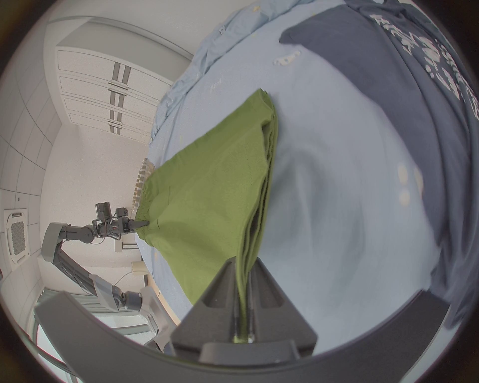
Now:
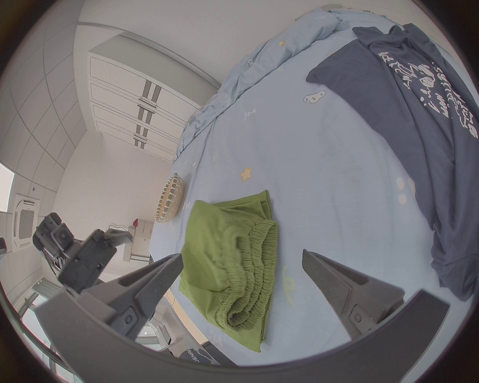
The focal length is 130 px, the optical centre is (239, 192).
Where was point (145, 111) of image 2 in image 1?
[117, 94]
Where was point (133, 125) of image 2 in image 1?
[106, 111]
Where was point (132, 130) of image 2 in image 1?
[106, 117]
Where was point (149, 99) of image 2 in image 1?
[120, 81]
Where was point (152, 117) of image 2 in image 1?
[125, 100]
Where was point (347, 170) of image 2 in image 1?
[323, 149]
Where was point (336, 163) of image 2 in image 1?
[309, 138]
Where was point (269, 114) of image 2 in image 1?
[234, 83]
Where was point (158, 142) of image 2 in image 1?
[133, 125]
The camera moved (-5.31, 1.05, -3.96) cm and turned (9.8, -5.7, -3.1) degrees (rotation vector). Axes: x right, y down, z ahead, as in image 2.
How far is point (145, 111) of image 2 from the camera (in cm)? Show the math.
In image 1: (117, 94)
Lens distortion: too large to triangulate
Depth ≈ 120.3 cm
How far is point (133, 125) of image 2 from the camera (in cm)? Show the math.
In image 1: (106, 111)
Lens distortion: too large to triangulate
Depth ≈ 141.0 cm
